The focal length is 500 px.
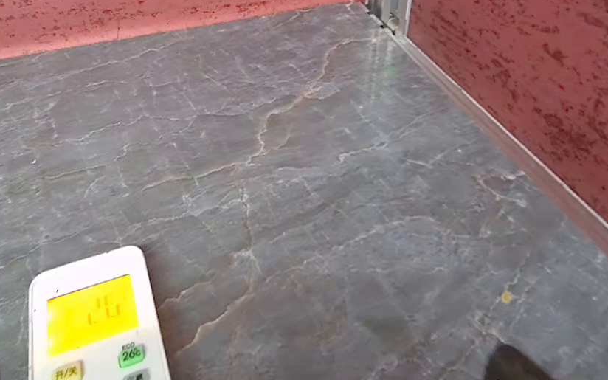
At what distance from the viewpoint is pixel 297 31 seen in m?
0.43

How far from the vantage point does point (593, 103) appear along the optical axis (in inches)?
13.60

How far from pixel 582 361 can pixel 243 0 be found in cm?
37.5

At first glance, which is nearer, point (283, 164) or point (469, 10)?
point (283, 164)

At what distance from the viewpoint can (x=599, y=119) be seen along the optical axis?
0.34m

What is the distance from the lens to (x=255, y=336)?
9.50 inches

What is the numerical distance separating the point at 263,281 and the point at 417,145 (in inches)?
5.38

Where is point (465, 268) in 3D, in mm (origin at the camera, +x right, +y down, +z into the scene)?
(77, 33, 272)

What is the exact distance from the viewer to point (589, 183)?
37.0 centimetres

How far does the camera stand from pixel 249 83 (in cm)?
37.6

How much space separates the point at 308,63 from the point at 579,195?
0.684 ft

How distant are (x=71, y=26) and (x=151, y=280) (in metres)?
0.28

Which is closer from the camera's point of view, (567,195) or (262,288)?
(262,288)

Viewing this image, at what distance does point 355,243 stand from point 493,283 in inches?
2.61

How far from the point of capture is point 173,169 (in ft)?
1.01

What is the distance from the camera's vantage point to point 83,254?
0.26 meters

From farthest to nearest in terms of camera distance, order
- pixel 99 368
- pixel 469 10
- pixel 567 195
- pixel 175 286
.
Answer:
pixel 469 10, pixel 567 195, pixel 175 286, pixel 99 368

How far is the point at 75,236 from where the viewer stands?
0.27 m

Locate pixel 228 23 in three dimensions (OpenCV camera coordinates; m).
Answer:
(-0.071, -0.144, 0.439)

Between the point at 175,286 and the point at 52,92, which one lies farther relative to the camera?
the point at 52,92

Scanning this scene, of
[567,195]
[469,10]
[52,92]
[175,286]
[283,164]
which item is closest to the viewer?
[175,286]

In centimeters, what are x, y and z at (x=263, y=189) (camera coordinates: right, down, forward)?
(-2.6, -0.2, 30.1)
